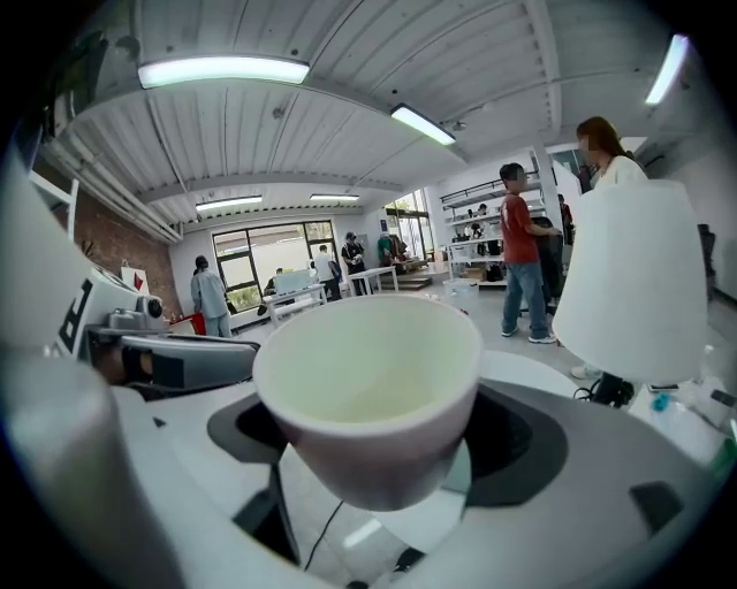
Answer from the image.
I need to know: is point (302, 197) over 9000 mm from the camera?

No.

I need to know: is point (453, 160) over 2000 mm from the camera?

Yes.

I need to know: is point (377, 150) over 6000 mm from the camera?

No.

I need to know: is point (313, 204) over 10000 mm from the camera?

No.

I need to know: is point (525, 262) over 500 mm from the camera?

Yes.

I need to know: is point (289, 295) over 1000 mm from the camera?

Yes.

